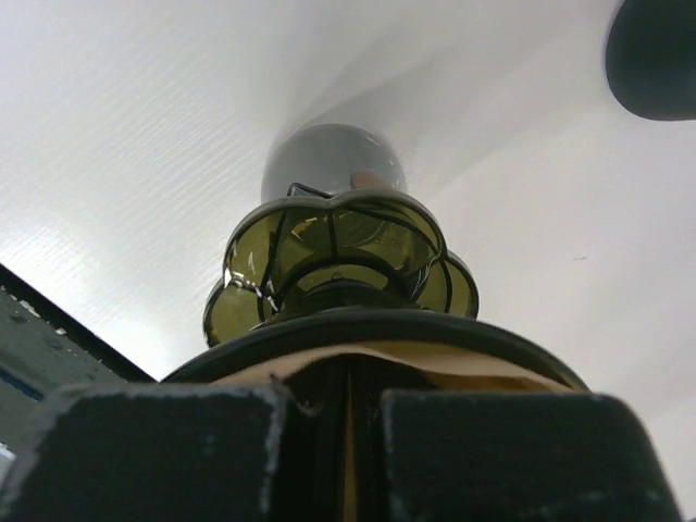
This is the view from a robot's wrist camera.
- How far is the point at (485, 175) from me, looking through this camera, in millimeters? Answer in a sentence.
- From the lens, the point at (485, 175) is about 274 mm away.
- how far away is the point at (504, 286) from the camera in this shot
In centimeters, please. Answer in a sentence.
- Measured from the camera, the point at (504, 286) is 31.3 cm away.
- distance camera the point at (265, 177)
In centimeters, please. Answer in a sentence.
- The depth of the point at (265, 177) is 26.2 cm.
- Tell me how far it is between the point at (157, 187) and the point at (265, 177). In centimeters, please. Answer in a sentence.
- The real-world distance between the point at (157, 187) and the point at (265, 177) is approximately 6.6 cm.
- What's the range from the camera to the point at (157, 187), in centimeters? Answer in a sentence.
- The range from the camera to the point at (157, 187) is 26.0 cm.
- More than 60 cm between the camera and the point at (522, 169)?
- no
